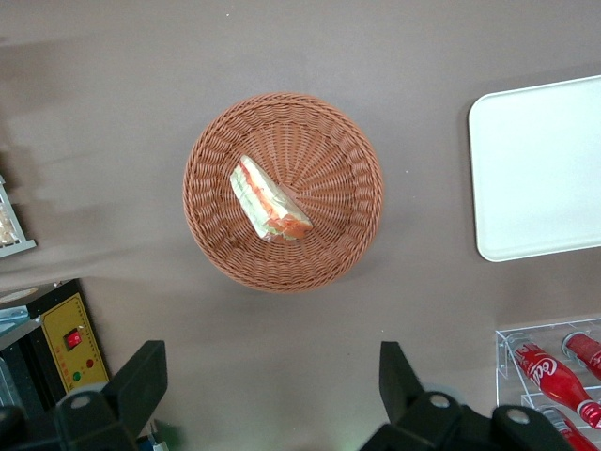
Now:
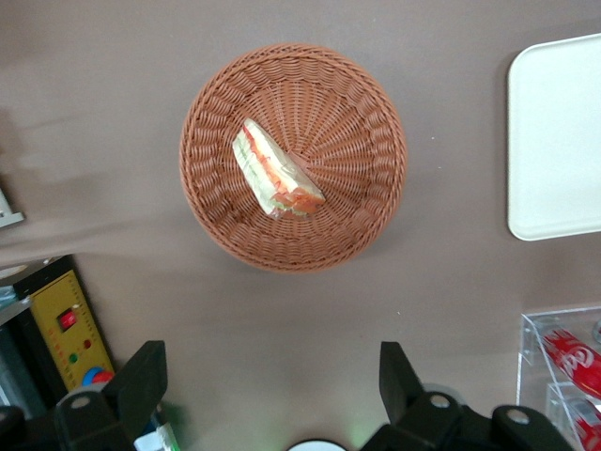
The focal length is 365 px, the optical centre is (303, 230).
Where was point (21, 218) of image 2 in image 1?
[33, 245]
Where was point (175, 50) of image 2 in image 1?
[181, 97]
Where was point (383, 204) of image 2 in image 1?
[364, 229]
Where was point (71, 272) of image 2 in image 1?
[78, 294]
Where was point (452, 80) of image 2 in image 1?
[421, 122]
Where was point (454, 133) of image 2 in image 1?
[425, 167]
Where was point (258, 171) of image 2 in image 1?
[253, 200]
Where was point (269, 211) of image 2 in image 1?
[262, 235]
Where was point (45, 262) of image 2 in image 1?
[54, 285]
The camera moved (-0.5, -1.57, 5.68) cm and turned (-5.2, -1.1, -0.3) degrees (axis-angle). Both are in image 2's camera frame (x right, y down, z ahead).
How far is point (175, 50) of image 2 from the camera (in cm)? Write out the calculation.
Match in image 1: (181, 97)
Lens distortion: small
Without the rotation = (181, 97) rotated by (5.2, 1.1, 0.3) degrees = (185, 58)
Disparity in x = 185 - 175 = 10 px
Pixels from centre = 185 - 303 = -118 px
Depth = (focal length · move right - pixels from centre · move ahead) / disparity = (365 · (-0.5) - (-118) · 5.68) / 10 = (-182.5 - (-670.24)) / 10 = 487.74 / 10 = 48.8 cm
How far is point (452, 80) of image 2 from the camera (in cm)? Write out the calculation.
Match in image 1: (421, 122)
Lens distortion: small
Without the rotation = (421, 122) rotated by (5.2, 1.1, 0.3) degrees = (433, 85)
Disparity in x = 433 - 452 = -19 px
Pixels from centre = 433 - 303 = 130 px
Depth = (focal length · move right - pixels from centre · move ahead) / disparity = (365 · (-0.5) - 130 · 5.68) / (-19) = (-182.5 - 738.4) / (-19) = -920.9 / (-19) = 48.5 cm
